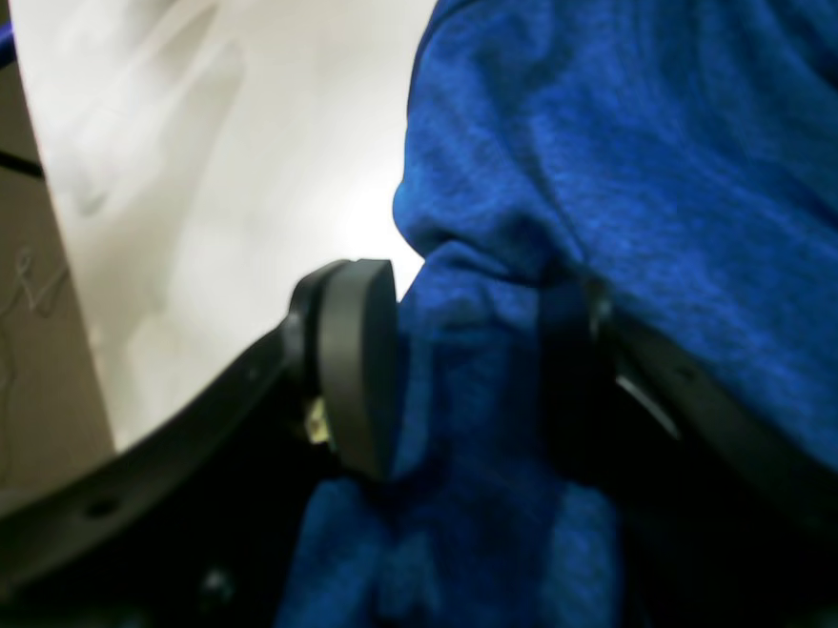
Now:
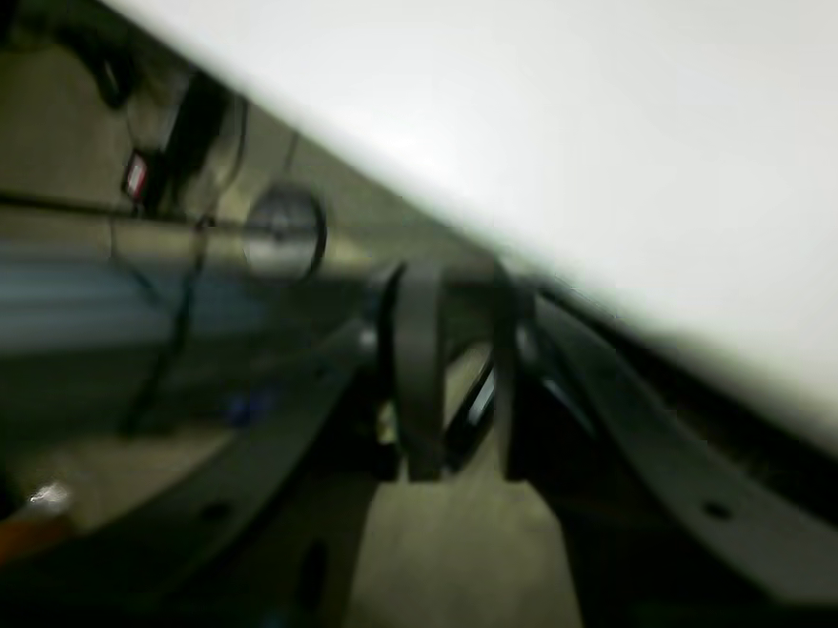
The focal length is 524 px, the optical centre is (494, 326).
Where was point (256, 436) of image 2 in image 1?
on the gripper
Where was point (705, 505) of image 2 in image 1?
on the gripper
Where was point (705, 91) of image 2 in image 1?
out of view
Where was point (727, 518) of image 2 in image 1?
on the gripper
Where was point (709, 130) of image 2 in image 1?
out of view
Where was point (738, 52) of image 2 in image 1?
out of view
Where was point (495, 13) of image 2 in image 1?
out of view
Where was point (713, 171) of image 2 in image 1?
out of view
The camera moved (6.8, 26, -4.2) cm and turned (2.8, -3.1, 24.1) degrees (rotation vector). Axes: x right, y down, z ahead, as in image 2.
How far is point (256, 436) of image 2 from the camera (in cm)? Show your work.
Same point in image 1: it moves with the camera, so can't triangulate
Estimated depth ≈ 7.0 cm
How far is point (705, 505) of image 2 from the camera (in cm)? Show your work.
Same point in image 1: it moves with the camera, so can't triangulate
Estimated depth ≈ 5.9 cm
